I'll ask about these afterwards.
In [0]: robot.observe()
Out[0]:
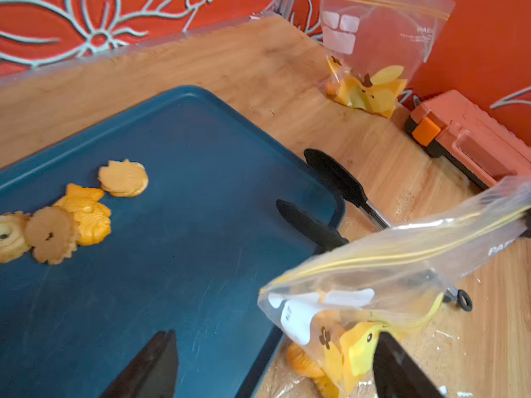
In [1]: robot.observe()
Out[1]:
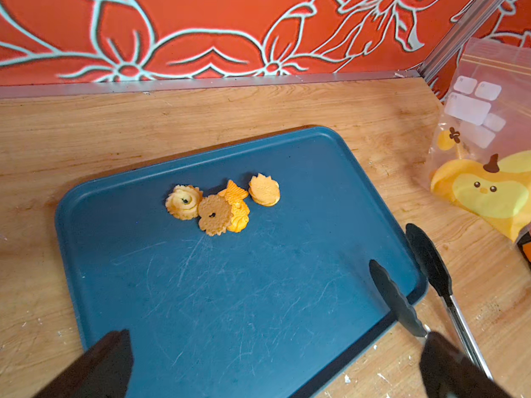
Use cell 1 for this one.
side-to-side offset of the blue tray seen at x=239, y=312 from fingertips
For the blue tray seen at x=239, y=312: 37 millimeters to the left.

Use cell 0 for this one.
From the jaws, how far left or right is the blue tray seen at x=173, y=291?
It's 87 millimeters to the left.

